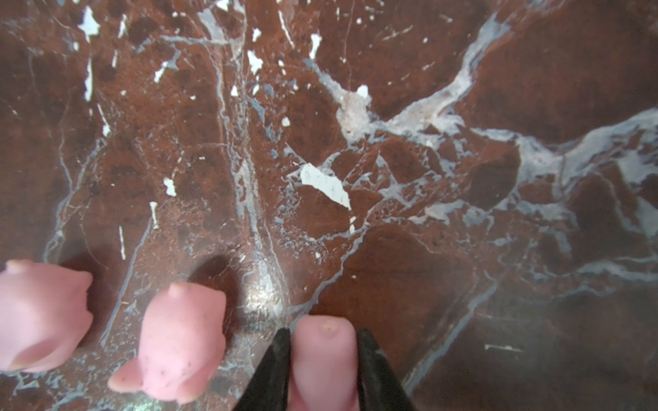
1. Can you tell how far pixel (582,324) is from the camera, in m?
about 0.101 m
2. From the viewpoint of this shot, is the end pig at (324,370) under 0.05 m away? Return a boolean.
false
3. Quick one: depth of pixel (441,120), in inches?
about 4.0 in
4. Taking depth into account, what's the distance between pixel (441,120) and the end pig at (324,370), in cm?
about 10.5 cm
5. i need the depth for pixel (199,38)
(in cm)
about 10.7 cm
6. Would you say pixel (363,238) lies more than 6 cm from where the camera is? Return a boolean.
true
